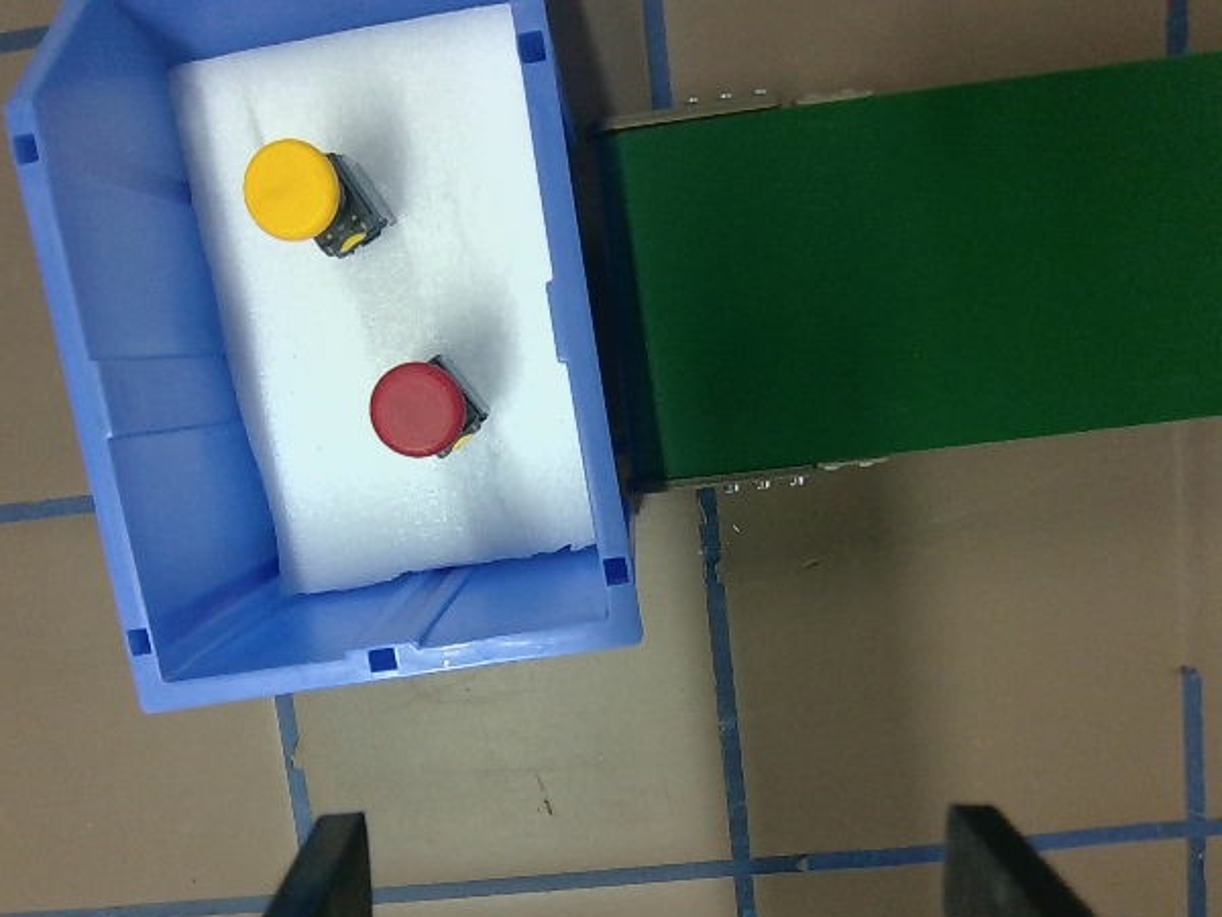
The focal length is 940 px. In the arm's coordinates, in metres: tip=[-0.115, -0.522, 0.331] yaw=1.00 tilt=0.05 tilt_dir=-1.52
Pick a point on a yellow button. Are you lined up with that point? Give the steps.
Yellow button: at (292, 184)
Where the gripper would land: (630, 568)
Gap right in the image ≈ -0.132 m
Gap up in the image ≈ 0.150 m
Image right, in the arm's axes = (cos(yaw), sin(yaw)) = (cos(1.00), sin(1.00)) = (0.540, 0.841)
Image up, in the arm's axes = (-sin(yaw), cos(yaw)) = (-0.841, 0.540)
Move = gap right * image right + gap up * image up = -0.132 * (0.540, 0.841) + 0.150 * (-0.841, 0.540) = (-0.197, -0.030) m
New position = tip + move = (-0.115, -0.522) + (-0.197, -0.030) = (-0.312, -0.552) m
Length of the move = sqrt((-0.197)^2 + (-0.030)^2) = 0.199 m
Lined up (within 0.02 m)? 0.199 >= 0.02, so no
